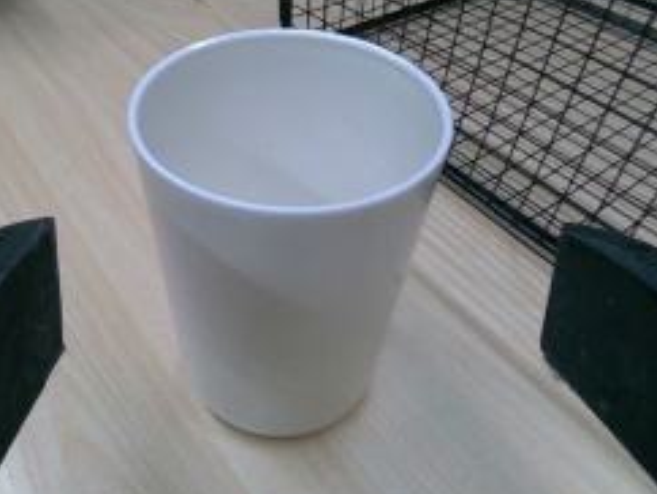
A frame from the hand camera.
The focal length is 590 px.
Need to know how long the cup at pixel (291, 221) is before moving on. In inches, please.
approx. 4.5 in
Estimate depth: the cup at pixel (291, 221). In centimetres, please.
approx. 11.1 cm
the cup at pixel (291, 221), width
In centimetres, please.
approx. 6.4 cm
